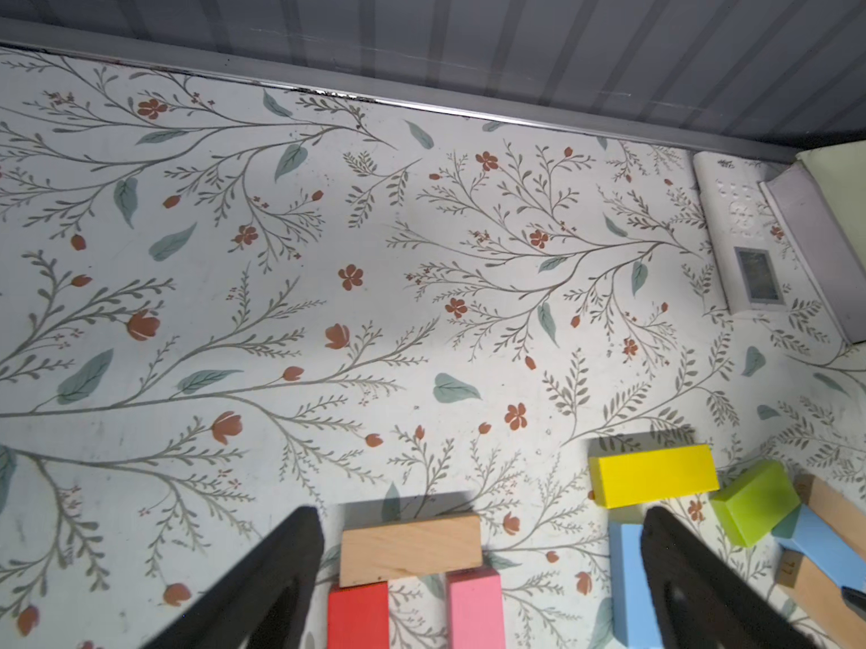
(1) Which way would a fan aimed from the tan block @ [862, 534] at the yellow rectangular wooden block @ [666, 473] push the air, left or right as seen by the camera?
Solution: left
(2) If this shot were printed on clear film and looked at from the front, would the tan block @ [862, 534] appear on the right or left of the yellow rectangular wooden block @ [666, 473]?
Solution: right
(3) When the lime green rectangular wooden block @ [753, 504] is dragged toward the photo's centre, which side of it trails, left or right?
Solution: right
(4) Where would you grab the light blue block @ [805, 534], its right or left side, to pull it in toward the middle of the image?
Solution: left
